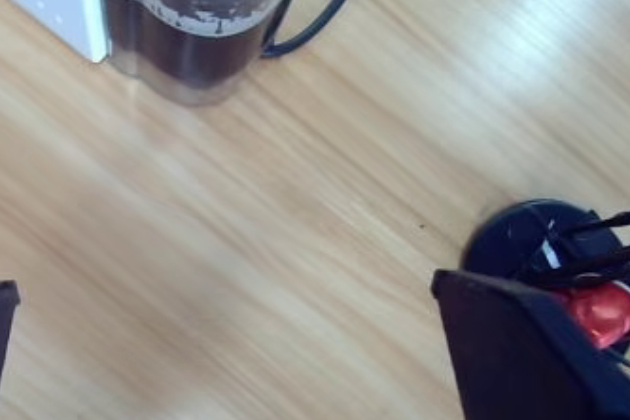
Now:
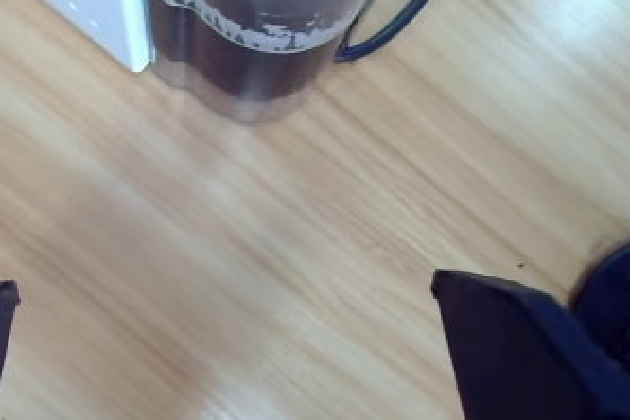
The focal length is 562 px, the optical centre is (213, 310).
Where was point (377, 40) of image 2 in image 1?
[297, 41]
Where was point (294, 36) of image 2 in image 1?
[220, 22]
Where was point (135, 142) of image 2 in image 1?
[95, 121]
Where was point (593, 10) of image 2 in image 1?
[475, 19]
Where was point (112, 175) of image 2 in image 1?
[75, 148]
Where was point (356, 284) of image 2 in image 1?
[286, 241]
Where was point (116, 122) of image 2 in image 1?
[78, 104]
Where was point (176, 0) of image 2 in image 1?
out of view
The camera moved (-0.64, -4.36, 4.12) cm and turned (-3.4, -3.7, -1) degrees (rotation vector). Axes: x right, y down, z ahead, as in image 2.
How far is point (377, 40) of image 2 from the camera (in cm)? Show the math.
In image 1: (297, 41)
Lens distortion: small
Without the rotation = (297, 41) rotated by (3.4, 3.7, 1) degrees = (343, -3)
Parallax in y = -3 − 40 = -43 px
Pixels from centre = -3 − 310 = -313 px
Depth = (focal length × move down − pixels from centre × move ahead) ÷ parallax = (562 × (-4.36) − (-313) × 4.12) ÷ (-43) = (-2450.32 − (-1289.56)) ÷ (-43) = -1160.76 ÷ (-43) = 27.0 cm
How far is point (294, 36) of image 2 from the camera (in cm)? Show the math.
In image 1: (220, 22)
Lens distortion: small
Without the rotation = (220, 22) rotated by (3.4, 3.7, 1) degrees = (263, -22)
Parallax in y = -22 − 36 = -58 px
Pixels from centre = -22 − 310 = -332 px
Depth = (focal length × move down − pixels from centre × move ahead) ÷ parallax = (562 × (-4.36) − (-332) × 4.12) ÷ (-58) = (-2450.32 − (-1367.84)) ÷ (-58) = -1082.48 ÷ (-58) = 18.7 cm
